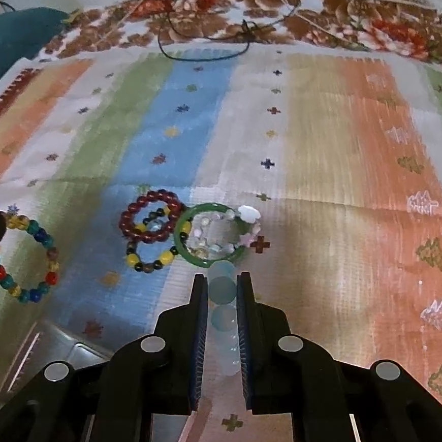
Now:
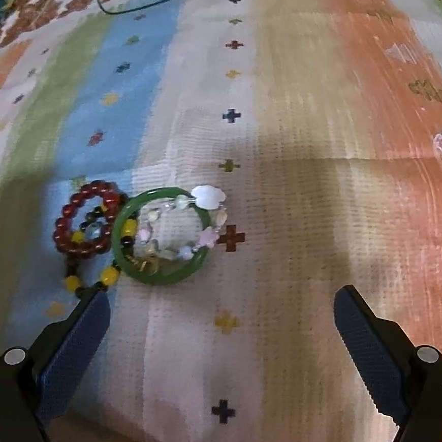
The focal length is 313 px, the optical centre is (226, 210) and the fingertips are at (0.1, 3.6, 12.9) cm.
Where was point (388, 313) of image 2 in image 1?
[361, 307]
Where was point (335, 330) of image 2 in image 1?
[324, 311]
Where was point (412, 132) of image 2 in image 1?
[393, 192]
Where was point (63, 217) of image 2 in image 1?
[128, 211]
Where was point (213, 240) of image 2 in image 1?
[249, 242]
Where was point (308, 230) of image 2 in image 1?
[312, 245]
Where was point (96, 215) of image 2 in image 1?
[157, 214]
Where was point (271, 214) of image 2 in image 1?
[289, 232]
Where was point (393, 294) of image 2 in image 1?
[366, 295]
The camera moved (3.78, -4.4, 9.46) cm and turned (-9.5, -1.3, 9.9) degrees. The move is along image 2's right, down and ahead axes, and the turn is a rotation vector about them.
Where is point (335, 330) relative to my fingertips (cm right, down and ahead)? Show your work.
Same point in image 1: (324, 311)
Lens distortion: noticeable, but triangulation still works here
Without the rotation = (324, 311) rotated by (9.5, 1.3, -9.9) degrees = (340, 239)
Disparity in y = 239 - 330 = -91 px
Pixels from centre = 239 - 210 = 29 px
Depth = (focal length · move down - pixels from centre · move ahead) / disparity = (313 · (-4.4) - 29 · 9.46) / (-91) = (-1377.2 - 274.34) / (-91) = -1651.54 / (-91) = 18.1 cm
Right of the camera ≈ 7.0 cm
Down from the camera ≈ 7.7 cm
Offset = (right, down, depth) - fingertips = (7.0, 7.7, 18.1) - (0.1, 3.6, 12.9) = (6.9, 4.1, 5.2) cm
Between the fingers? no
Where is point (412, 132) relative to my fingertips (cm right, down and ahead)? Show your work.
Same point in image 1: (393, 192)
Lens distortion: too large to triangulate
Estimated depth ≈ 22.3 cm
Right of the camera ≈ 15.6 cm
Down from the camera ≈ -6.6 cm
Offset = (right, down, depth) - fingertips = (15.6, -6.6, 22.3) - (0.1, 3.6, 12.9) = (15.5, -10.2, 9.4) cm
Between the fingers? no
